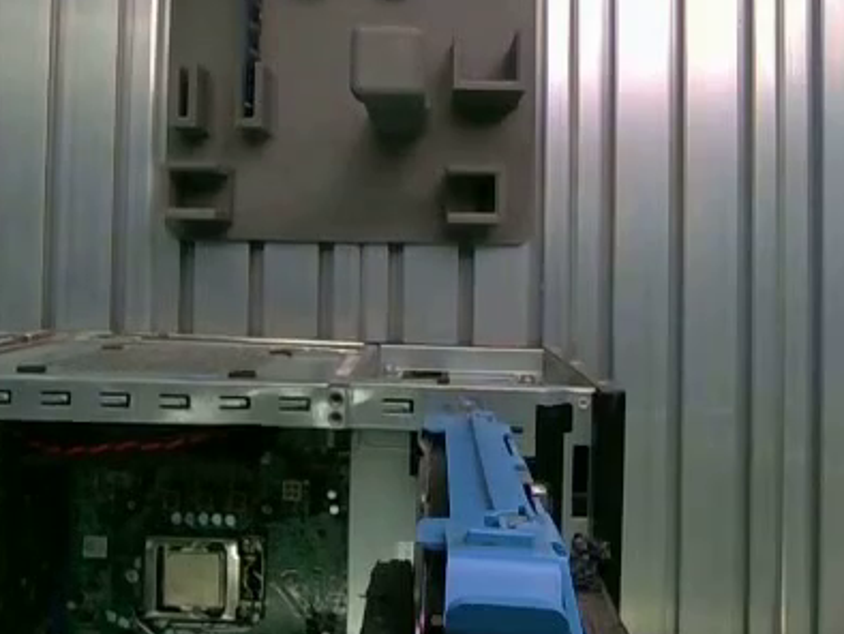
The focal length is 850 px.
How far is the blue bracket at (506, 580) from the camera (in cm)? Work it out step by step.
Actual size ≈ 1.9 cm
Edge pixels: (444, 589), (569, 573)
Size in pixels = √((569 − 444)² + (589 − 573)²) = 126 px
Depth = focal length × actual size ÷ size in pixels = 850 × 1.9 ÷ 126 = 12.8 cm
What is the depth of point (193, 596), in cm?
45.7
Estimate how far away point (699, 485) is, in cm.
47.8
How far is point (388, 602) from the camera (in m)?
0.132
